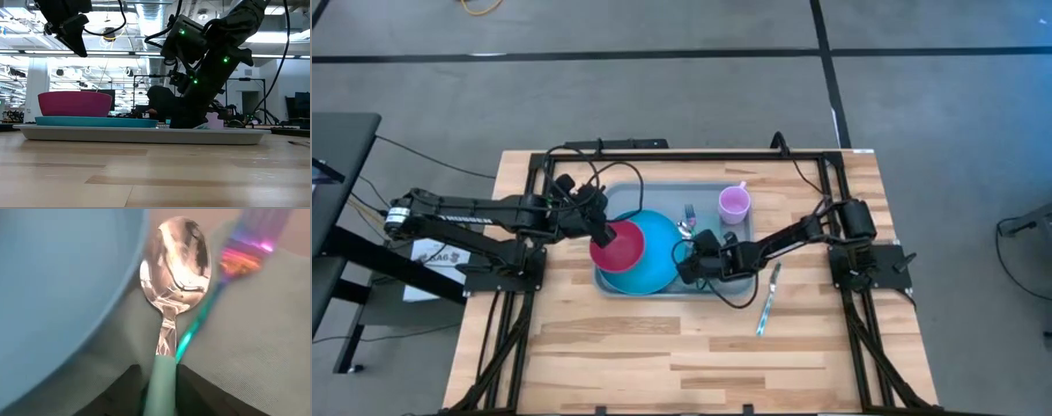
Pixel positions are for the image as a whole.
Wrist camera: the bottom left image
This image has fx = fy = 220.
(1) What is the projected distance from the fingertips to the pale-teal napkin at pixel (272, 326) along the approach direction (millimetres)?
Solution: 15 mm.
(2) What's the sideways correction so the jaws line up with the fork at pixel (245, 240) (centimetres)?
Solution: Right: 5.4 cm.
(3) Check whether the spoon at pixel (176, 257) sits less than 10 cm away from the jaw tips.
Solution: Yes.
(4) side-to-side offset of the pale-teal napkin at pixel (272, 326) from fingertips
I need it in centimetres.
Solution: Right: 6.1 cm.
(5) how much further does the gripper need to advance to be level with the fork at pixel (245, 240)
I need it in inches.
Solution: 1.9 in.
